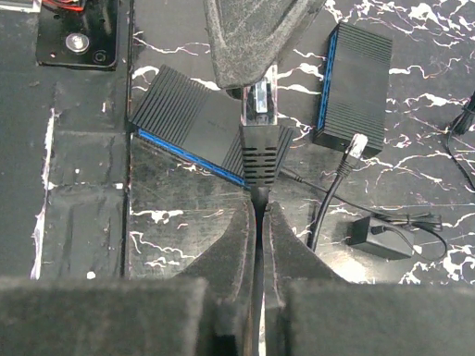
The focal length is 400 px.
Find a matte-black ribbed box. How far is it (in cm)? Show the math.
Pixel: (356, 81)
Opposite edges: (323, 84), (386, 94)
Size in pixels = √((386 − 323)² + (94 − 84)²) = 64 px
Real size ≈ 6.9 cm
Depth = focal length × real size / size in pixels = 400 × 6.9 / 64 = 43.1 cm
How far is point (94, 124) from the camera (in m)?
0.365
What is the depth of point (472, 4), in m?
0.545
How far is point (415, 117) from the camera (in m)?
0.460
